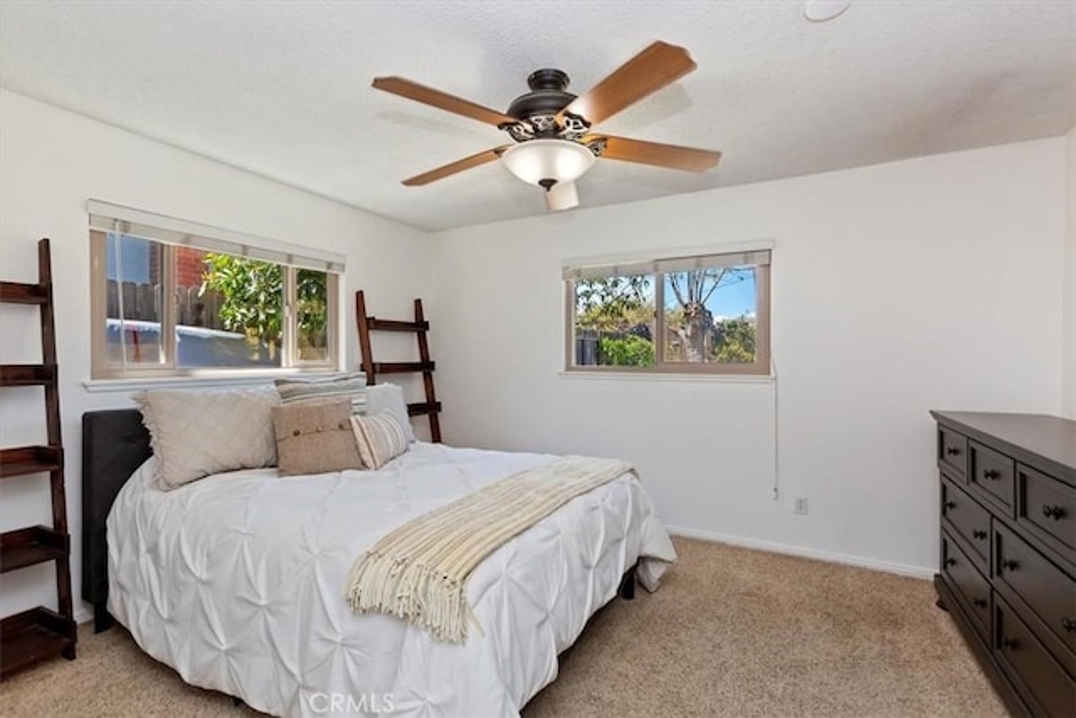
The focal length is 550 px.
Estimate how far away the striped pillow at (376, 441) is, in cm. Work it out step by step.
Edge pixels: (360, 414), (376, 470)
True span ≈ 28.8 cm
Apparent span = √((376 − 360)² + (470 − 414)²) = 58 px
Depth = focal length × true span / apparent span = 550 × 28.8 / 58 = 273.1 cm
